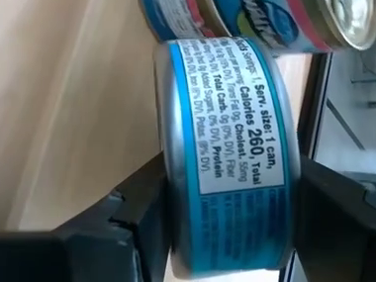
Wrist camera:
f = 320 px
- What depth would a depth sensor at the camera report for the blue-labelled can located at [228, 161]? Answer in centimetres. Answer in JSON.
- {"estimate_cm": 8.3}
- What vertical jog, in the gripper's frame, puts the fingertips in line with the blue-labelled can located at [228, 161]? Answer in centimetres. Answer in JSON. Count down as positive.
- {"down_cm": -1.5}
